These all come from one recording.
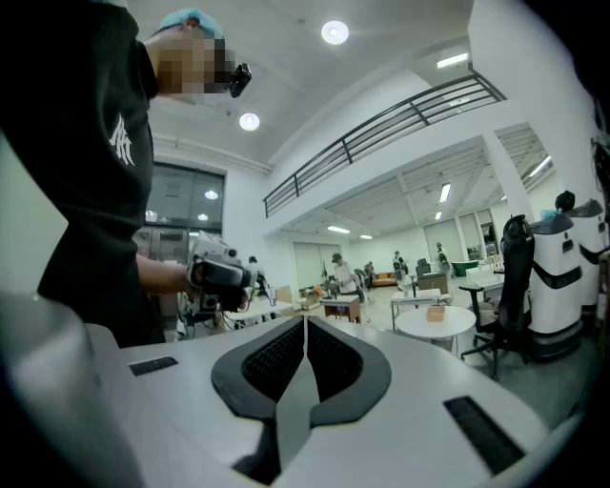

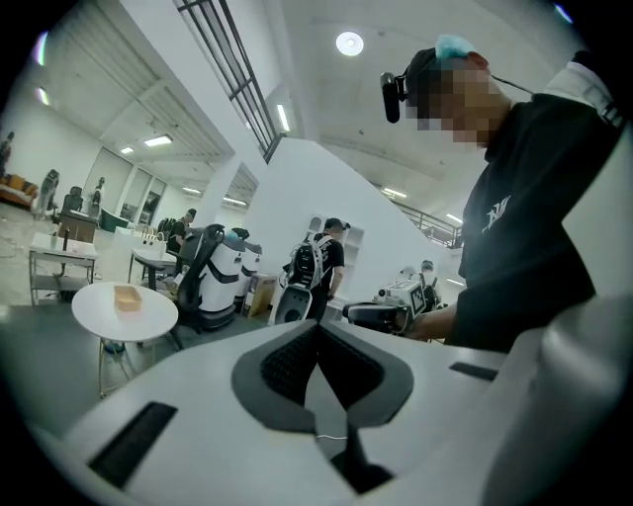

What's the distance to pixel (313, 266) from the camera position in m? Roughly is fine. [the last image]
Around 1.4 m.
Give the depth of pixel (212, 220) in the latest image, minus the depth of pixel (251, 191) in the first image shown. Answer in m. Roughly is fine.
-2.5 m.
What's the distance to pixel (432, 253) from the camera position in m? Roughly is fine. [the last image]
Around 2.5 m.
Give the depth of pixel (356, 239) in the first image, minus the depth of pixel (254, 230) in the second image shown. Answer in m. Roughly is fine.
4.2 m.
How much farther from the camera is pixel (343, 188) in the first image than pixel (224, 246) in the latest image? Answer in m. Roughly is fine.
1.0 m.
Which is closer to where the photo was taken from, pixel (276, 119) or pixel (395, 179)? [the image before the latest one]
Pixel (395, 179).
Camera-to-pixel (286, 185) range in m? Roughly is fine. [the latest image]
Around 2.8 m.
